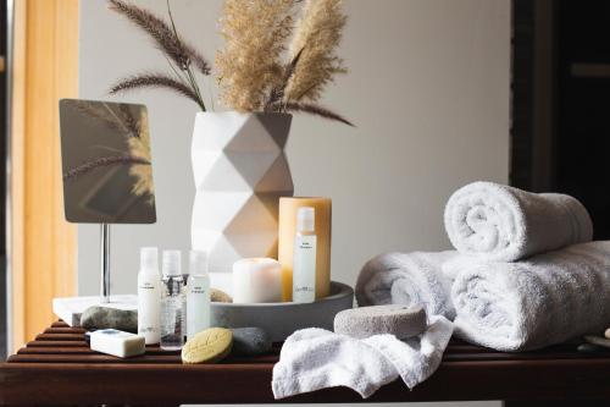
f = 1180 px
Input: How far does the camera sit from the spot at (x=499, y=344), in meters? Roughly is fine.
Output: Roughly 1.44 meters
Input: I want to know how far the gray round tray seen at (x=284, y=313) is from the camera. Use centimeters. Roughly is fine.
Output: Roughly 149 centimeters
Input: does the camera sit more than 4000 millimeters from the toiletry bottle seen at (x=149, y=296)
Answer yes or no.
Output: No
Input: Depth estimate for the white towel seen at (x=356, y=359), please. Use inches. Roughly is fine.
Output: Roughly 54 inches
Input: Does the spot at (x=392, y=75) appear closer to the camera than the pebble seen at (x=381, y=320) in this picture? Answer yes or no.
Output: No
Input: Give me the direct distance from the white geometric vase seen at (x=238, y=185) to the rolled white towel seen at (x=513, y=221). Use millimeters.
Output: Roughly 377 millimeters
